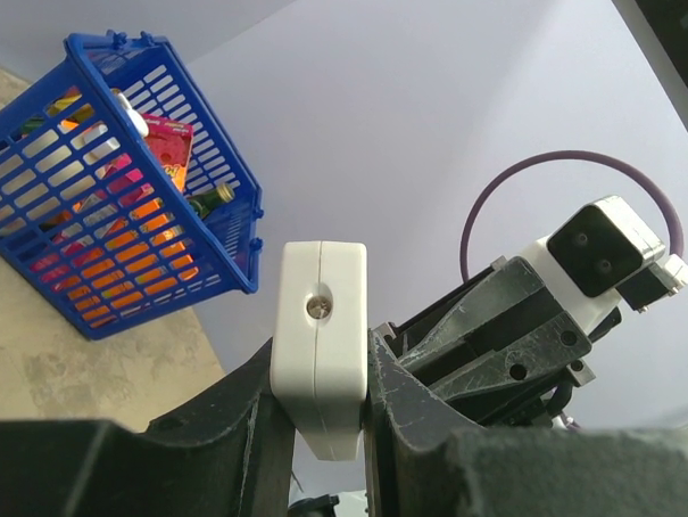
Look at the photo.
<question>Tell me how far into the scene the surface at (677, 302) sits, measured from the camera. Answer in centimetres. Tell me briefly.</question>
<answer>The depth is 75.1 cm.</answer>
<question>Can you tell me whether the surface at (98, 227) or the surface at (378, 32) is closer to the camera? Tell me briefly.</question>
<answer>That would be the surface at (98, 227).</answer>
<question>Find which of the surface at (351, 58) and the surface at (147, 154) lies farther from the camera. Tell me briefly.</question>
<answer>I think the surface at (351, 58).</answer>
